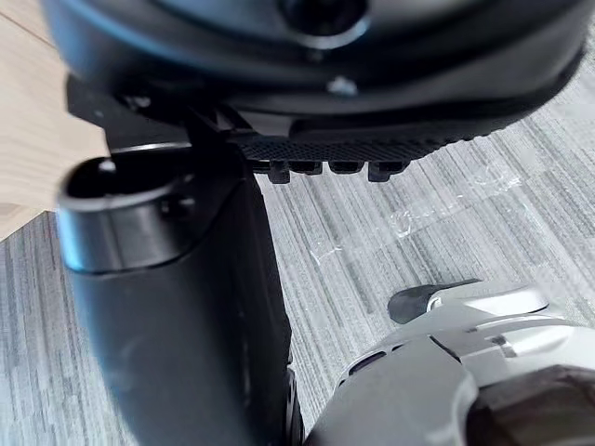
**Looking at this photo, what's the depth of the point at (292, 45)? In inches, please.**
Looks like 1.5 in.

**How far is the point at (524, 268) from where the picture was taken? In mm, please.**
528 mm.

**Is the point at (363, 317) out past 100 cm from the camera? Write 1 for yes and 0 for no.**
0

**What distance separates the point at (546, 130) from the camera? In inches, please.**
Depth: 21.8 in.

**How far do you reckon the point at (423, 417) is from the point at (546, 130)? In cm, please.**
It comes to 71.5 cm.

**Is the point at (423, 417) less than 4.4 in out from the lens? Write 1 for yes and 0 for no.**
1

